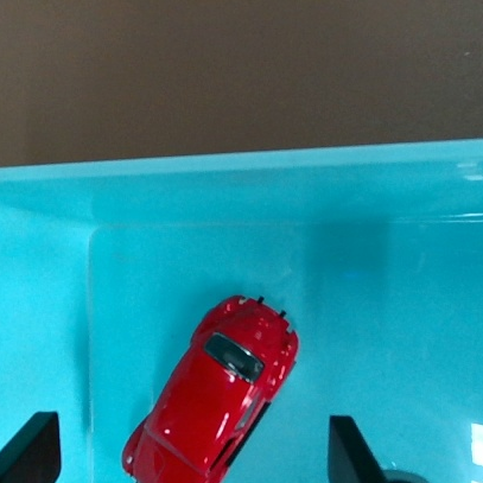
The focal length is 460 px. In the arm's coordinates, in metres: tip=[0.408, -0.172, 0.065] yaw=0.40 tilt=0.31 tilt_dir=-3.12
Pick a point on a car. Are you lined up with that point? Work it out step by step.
Car: pixel (223, 383)
Going straight down, the gripper lands at: (218, 404)
Error right in the picture ~ 0.002 m
Error up in the picture ~ 0.009 m
Picture right, in the arm's axes = (cos(yaw), sin(yaw)) = (cos(0.40), sin(0.40)) = (0.921, 0.389)
Picture up, in the arm's axes = (-sin(yaw), cos(yaw)) = (-0.389, 0.921)
Move = error right * picture right + error up * picture up = 0.002 * (0.921, 0.389) + 0.009 * (-0.389, 0.921) = (-0.002, 0.009) m
New position = tip + move = (0.408, -0.172) + (-0.002, 0.009) = (0.406, -0.163) m
Distance to move = sqrt((-0.002)**2 + 0.009**2) = 0.009 m
Lined up (within 0.02 m)? 0.009 < 0.02, so yes
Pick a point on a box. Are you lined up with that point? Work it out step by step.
Box: pixel (434, 271)
Going straight down, the gripper lands at: (218, 404)
Error right in the picture ~ 0.088 m
Error up in the picture ~ 0.053 m
Picture right, in the arm's axes = (cos(yaw), sin(yaw)) = (cos(0.40), sin(0.40)) = (0.921, 0.389)
Picture up, in the arm's axes = (-sin(yaw), cos(yaw)) = (-0.389, 0.921)
Move = error right * picture right + error up * picture up = 0.088 * (0.921, 0.389) + 0.053 * (-0.389, 0.921) = (0.060, 0.083) m
New position = tip + move = (0.408, -0.172) + (0.060, 0.083) = (0.468, -0.089) m
Distance to move = sqrt(0.060**2 + 0.083**2) = 0.102 m
Lined up (within 0.02 m)? 0.102 >= 0.02, so no
